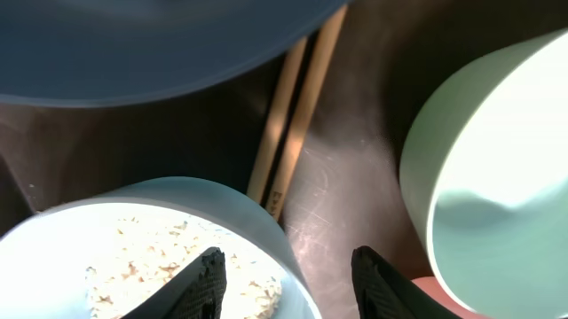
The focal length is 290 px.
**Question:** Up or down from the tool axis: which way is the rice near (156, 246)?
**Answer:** Move down.

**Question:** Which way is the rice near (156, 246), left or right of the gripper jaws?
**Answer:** That's left.

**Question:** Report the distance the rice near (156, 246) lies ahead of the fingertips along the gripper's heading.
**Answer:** Roughly 3.4 cm ahead of the tips.

